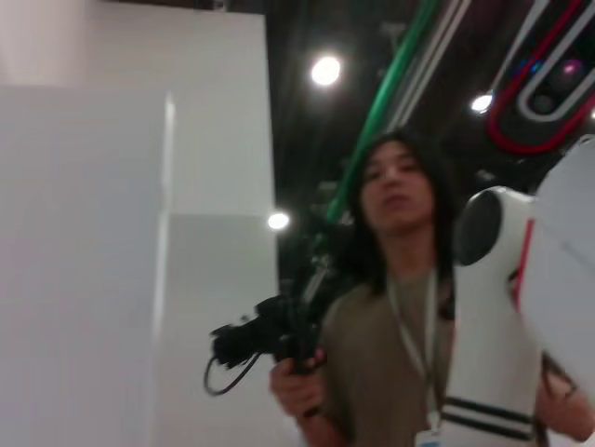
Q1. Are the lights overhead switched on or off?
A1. The lights overhead are switched on.

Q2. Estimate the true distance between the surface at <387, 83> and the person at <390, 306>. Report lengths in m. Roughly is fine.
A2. 2.6 meters

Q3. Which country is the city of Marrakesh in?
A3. Morocco

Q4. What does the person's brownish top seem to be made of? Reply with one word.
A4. Fabric

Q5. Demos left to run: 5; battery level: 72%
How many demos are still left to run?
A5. 5 demos

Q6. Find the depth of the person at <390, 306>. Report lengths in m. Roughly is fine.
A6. 1.0 meters

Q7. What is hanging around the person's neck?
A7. A light-coloured lanyard is hanging around the person's neck.

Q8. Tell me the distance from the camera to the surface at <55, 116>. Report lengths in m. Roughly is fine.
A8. 0.9 meters

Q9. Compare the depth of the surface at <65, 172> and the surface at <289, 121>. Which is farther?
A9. the surface at <289, 121>

